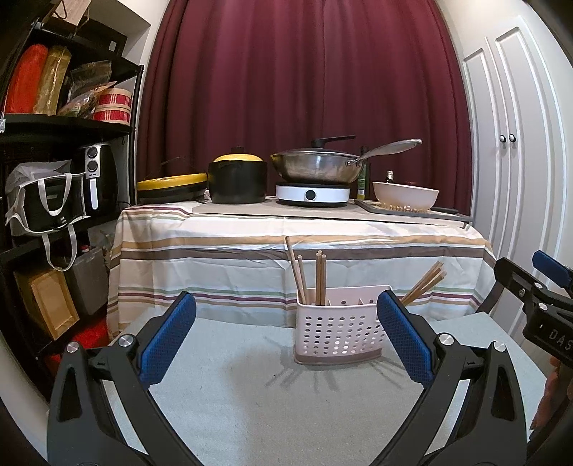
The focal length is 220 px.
In this image, the depth of the surface at (x=282, y=392) is roughly 30.7cm.
In the real scene, the surface at (x=447, y=99) and the surface at (x=466, y=297) are separated by 89.1cm, point to point.
The surface at (x=466, y=297) is at a depth of 49.3cm.
From where the picture was taken, the surface at (x=269, y=403) is about 28.2cm away.
Between the surface at (x=326, y=408) and the surface at (x=322, y=232), the one lying at greater depth is the surface at (x=322, y=232).
